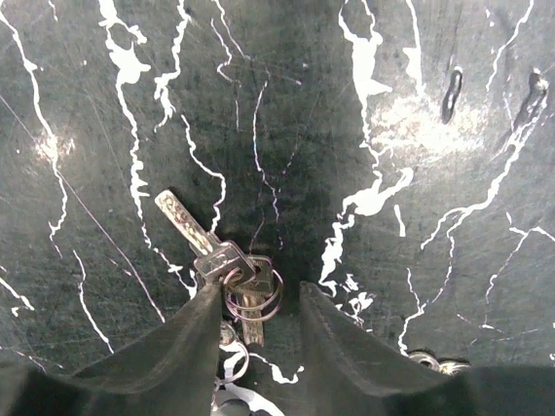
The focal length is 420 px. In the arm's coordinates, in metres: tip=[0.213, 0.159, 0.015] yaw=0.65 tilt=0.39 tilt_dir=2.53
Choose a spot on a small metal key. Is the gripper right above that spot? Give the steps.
Small metal key: pixel (222, 258)
Where the gripper would land: (259, 292)
Error right in the image ≈ -0.012 m
Error up in the image ≈ 0.014 m
Image right, in the arm's axes = (cos(yaw), sin(yaw)) = (cos(0.65), sin(0.65)) = (0.796, 0.605)
Image up, in the arm's axes = (-sin(yaw), cos(yaw)) = (-0.605, 0.796)
Move = error right * image right + error up * image up = -0.012 * (0.796, 0.605) + 0.014 * (-0.605, 0.796) = (-0.018, 0.004) m
New position = tip + move = (0.213, 0.159) + (-0.018, 0.004) = (0.195, 0.163) m
Distance to move = sqrt((-0.018)^2 + 0.004^2) = 0.018 m
Lined up (within 0.02 m)? 0.018 < 0.02, so yes
